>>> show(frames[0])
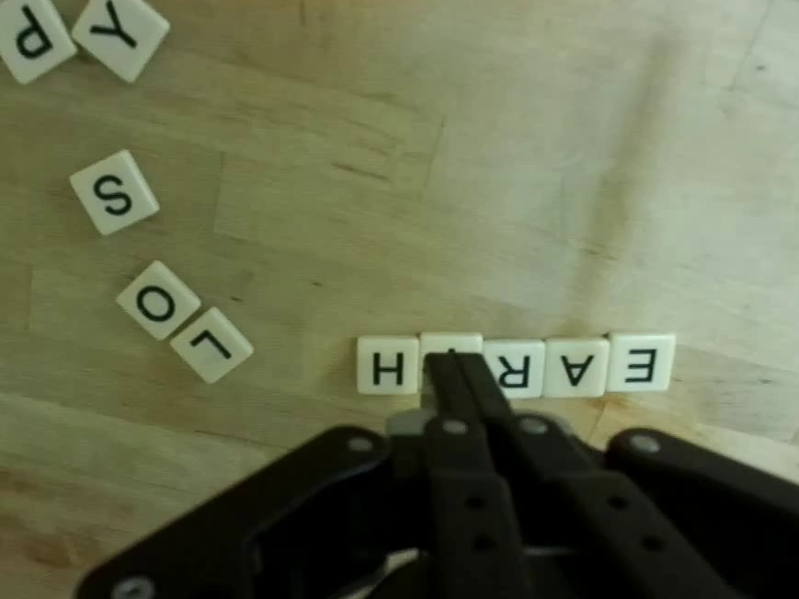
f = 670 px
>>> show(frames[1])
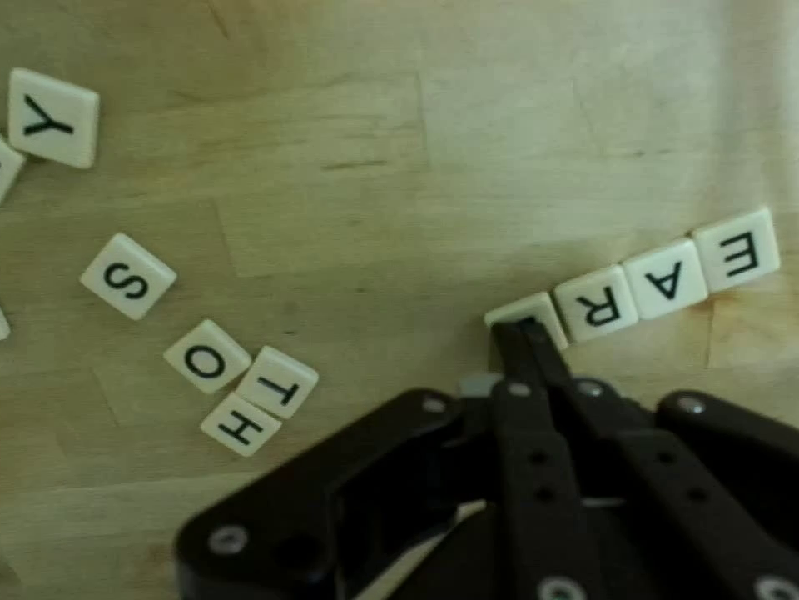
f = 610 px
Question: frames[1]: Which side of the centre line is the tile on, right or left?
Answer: Left.

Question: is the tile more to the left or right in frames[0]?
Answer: Left.

